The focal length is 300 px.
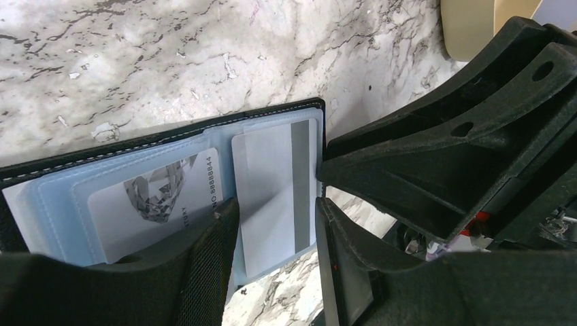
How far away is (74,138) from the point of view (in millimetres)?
103

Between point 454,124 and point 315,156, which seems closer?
point 454,124

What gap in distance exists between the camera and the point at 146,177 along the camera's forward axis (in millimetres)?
114

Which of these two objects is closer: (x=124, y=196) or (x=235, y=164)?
(x=124, y=196)

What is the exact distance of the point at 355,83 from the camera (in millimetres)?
200

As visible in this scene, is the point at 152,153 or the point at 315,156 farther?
the point at 315,156

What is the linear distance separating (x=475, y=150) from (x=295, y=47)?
0.102 m

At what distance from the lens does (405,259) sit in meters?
0.073

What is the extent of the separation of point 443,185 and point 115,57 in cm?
15.5

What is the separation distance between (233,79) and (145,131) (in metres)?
0.046

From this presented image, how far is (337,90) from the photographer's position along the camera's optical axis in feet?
0.621

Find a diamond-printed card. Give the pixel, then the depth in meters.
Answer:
[150, 197], 0.117 meters

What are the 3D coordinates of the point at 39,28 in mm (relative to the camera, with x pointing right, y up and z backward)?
(-77, 42, -90)

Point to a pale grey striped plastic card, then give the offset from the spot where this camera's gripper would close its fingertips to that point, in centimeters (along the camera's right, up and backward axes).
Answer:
[269, 170], offset (-0.4, 1.7, -0.7)

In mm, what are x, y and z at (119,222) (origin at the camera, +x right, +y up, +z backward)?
(-65, -21, -111)

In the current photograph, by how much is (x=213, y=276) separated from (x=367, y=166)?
9.9 cm

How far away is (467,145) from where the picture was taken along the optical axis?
13.4 cm

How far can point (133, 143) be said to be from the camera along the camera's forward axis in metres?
0.114

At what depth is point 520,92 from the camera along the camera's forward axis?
0.112m
